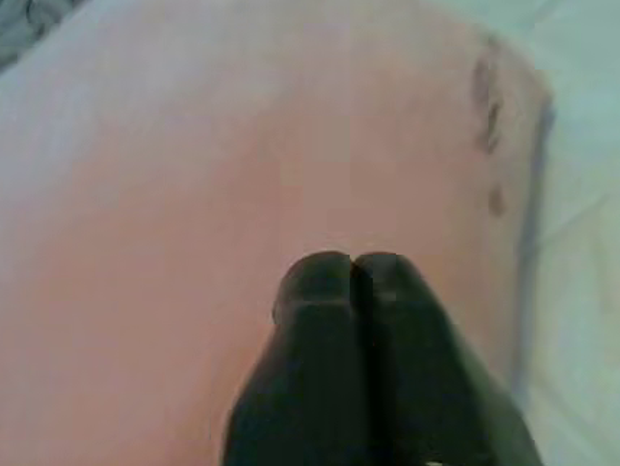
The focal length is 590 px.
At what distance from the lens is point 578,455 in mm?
204

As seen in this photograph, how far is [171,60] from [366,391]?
0.619ft

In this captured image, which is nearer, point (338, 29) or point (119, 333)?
point (119, 333)

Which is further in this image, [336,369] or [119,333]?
[119,333]

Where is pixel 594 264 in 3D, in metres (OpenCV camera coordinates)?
(0.126, 0.014, 0.261)

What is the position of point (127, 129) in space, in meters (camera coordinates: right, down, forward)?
(-0.061, -0.035, 0.196)

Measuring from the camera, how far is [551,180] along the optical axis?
1.015 feet

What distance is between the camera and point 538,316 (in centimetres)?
25.0

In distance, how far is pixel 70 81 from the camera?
0.211 m

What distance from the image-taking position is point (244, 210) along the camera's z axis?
0.178 metres

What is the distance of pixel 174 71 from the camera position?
0.218 meters

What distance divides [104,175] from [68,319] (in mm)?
51

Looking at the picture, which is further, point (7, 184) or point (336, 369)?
point (7, 184)

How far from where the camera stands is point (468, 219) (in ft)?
0.708

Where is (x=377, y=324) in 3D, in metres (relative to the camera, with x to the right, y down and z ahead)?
(0.008, 0.011, 0.073)

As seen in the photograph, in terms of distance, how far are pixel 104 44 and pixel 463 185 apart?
5.90 inches

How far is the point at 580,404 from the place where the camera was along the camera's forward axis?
0.216m

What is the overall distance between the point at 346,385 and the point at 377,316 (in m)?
0.013

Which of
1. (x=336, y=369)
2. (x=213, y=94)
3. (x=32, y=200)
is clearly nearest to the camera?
(x=336, y=369)

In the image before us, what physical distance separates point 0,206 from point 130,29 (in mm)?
99

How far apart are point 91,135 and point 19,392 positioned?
0.089 meters

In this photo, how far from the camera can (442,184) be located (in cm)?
21.7

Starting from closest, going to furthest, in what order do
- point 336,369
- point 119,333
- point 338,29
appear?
point 336,369 < point 119,333 < point 338,29
